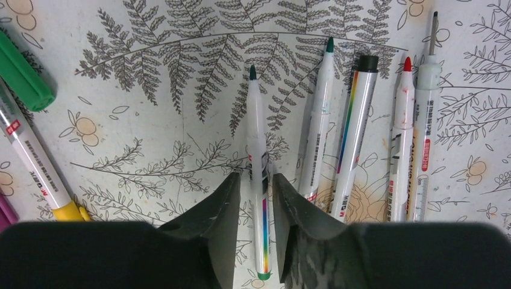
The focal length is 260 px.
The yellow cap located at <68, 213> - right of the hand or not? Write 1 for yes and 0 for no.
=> 0
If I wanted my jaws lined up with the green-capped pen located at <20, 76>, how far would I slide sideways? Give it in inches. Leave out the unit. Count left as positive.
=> 4.2
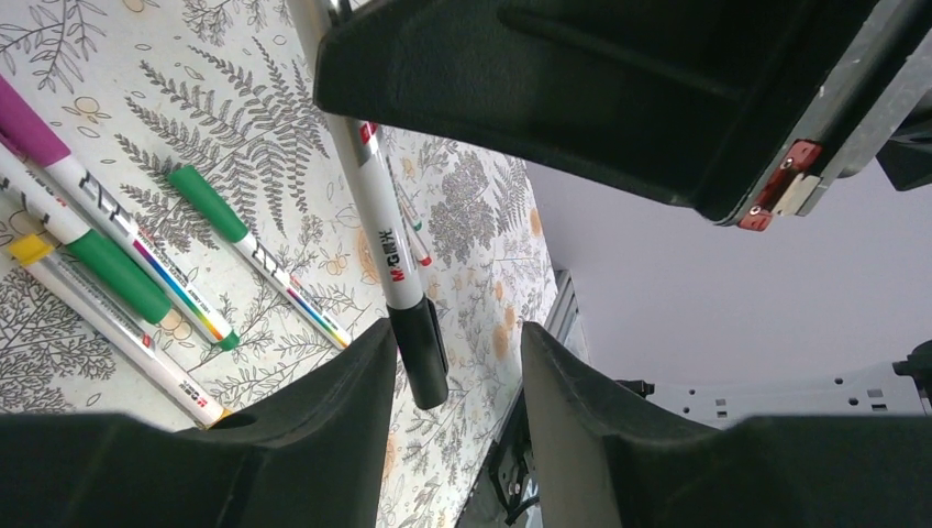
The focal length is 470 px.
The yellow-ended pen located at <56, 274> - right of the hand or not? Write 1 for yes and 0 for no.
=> 0
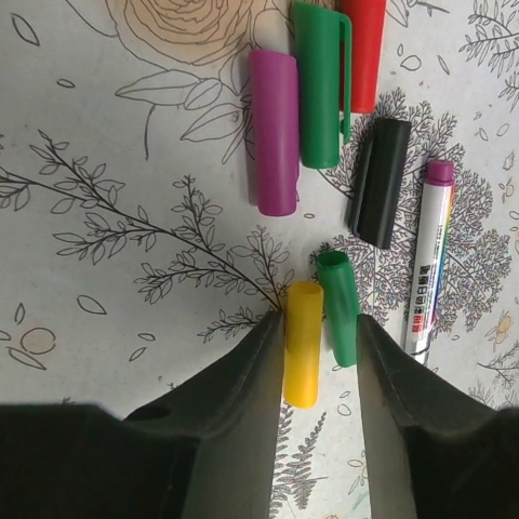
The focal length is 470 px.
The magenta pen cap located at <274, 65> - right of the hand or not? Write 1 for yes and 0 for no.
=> 0
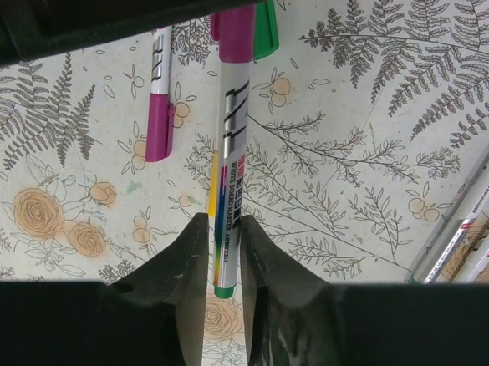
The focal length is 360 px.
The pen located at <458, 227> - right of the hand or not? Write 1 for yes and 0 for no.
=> 1
